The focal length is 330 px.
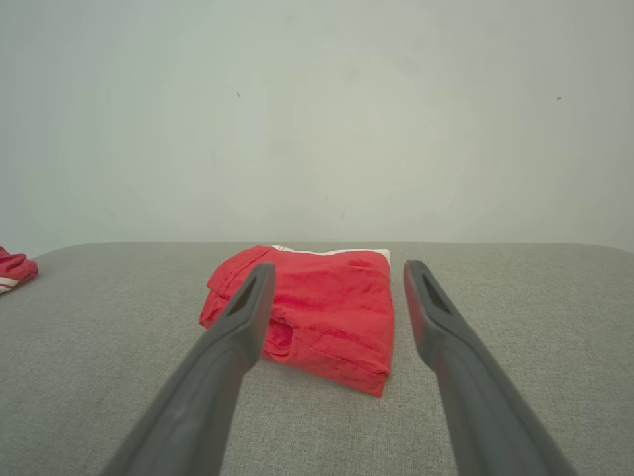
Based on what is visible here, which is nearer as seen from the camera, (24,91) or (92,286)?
(92,286)

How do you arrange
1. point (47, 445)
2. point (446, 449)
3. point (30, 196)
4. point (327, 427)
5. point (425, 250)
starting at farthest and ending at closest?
point (30, 196)
point (425, 250)
point (47, 445)
point (327, 427)
point (446, 449)

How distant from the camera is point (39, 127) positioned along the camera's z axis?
0.82m

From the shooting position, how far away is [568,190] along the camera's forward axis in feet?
1.78

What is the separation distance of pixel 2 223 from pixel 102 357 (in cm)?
96.3

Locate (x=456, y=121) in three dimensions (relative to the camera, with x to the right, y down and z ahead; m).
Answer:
(0.249, -0.208, 0.561)

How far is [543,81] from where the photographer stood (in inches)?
19.80

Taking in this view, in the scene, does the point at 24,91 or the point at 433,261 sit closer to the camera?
the point at 433,261

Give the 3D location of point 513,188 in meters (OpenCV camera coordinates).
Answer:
(0.367, -0.094, 0.568)

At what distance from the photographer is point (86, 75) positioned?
0.74 meters

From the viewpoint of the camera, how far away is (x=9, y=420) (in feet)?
0.90

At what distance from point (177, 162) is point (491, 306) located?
69.2 centimetres

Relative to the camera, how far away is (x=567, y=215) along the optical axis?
0.56 m

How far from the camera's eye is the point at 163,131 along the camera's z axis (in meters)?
0.73

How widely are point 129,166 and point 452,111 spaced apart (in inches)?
27.80

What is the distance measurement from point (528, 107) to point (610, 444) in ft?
1.73

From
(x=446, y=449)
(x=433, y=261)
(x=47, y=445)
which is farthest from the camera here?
(x=433, y=261)

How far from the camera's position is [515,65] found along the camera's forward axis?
1.670 ft

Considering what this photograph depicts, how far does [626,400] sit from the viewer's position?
0.20 meters

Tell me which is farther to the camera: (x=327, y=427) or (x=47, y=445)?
(x=47, y=445)

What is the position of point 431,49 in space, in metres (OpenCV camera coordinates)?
(0.193, -0.317, 0.539)

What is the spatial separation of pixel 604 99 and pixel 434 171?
293mm

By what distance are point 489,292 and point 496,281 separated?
30 mm
